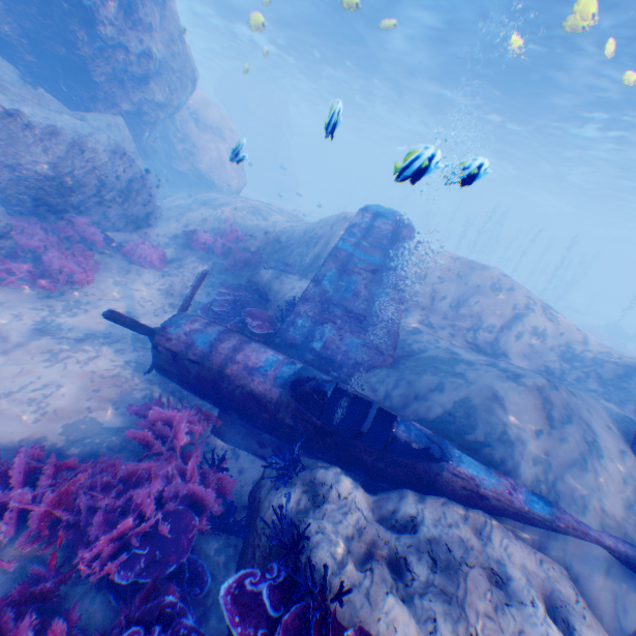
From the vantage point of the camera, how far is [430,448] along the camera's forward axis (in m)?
4.87

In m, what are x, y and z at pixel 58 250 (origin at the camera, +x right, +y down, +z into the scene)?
(-6.83, -1.77, 8.67)

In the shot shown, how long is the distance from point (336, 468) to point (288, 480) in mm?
730

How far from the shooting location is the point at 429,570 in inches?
143

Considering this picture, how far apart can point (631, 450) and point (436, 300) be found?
564 centimetres

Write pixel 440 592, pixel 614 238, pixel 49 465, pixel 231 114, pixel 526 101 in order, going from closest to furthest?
1. pixel 440 592
2. pixel 49 465
3. pixel 526 101
4. pixel 231 114
5. pixel 614 238

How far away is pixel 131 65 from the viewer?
10.5m

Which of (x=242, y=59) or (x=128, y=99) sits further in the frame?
(x=242, y=59)

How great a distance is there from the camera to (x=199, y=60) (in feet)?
140

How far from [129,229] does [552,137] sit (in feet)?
99.5

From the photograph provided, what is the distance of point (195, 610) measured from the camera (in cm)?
402

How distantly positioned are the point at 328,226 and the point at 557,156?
28897 millimetres

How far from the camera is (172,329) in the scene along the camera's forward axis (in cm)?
639

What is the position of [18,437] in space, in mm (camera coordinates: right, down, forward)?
(-4478, 1793, 4917)

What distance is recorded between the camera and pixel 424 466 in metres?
4.89

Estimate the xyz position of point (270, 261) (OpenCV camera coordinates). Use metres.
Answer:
(-1.86, -2.22, 12.93)

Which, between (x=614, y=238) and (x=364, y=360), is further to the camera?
(x=614, y=238)

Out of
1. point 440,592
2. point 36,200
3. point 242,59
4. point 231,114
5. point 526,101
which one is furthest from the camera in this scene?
point 231,114

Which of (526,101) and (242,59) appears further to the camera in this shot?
(242,59)

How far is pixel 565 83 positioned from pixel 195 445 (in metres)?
24.3

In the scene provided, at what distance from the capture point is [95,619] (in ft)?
11.8

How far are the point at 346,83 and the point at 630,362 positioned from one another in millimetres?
32198

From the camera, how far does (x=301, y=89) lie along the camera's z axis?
38.6 metres
